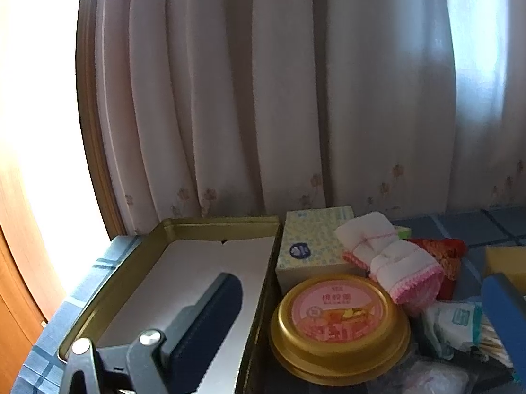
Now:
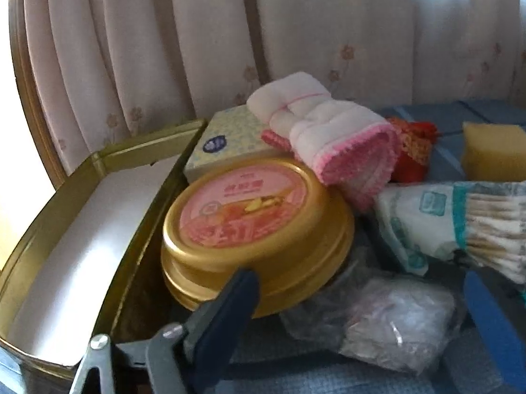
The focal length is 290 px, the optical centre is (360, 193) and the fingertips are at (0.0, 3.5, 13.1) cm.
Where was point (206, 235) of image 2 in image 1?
[318, 333]
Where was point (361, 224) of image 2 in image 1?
[411, 324]
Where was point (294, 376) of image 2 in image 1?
out of view
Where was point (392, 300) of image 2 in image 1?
[431, 375]
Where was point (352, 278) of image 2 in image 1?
[406, 362]
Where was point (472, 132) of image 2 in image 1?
[491, 255]
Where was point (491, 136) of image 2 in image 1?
[505, 259]
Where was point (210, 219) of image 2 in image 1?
[317, 321]
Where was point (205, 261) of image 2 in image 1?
[318, 350]
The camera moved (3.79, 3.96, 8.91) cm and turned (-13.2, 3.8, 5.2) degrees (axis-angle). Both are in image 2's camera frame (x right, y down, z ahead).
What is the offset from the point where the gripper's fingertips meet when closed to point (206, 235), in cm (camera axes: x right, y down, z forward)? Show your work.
Same point in image 1: (318, 333)
Lens distortion: too large to triangulate
Depth ≈ 12.8 cm
Right of the camera ≈ -7.6 cm
Down from the camera ≈ 2.1 cm
Offset = (right, down, depth) − fingertips = (-7.6, 2.1, 12.8) − (0.0, 3.5, 13.1) = (-7.6, -1.4, -0.3) cm
Would the fingertips close on that exact spot? no
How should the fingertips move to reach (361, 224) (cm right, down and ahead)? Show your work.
Same point in image 1: (411, 324)
Lens distortion: too large to triangulate
Depth ≈ 20.2 cm
Right of the camera = (x − centre x) × depth ÷ focal length = (361 − 360) × 20.2 ÷ 290 = 0.1 cm
Down from the camera = (y − centre y) × depth ÷ focal length = (224 − 193) × 20.2 ÷ 290 = 2.2 cm
Offset = (right, down, depth) − fingertips = (0.1, 2.2, 20.2) − (0.0, 3.5, 13.1) = (0.1, -1.3, 7.1) cm
Would the fingertips close on that exact spot? no
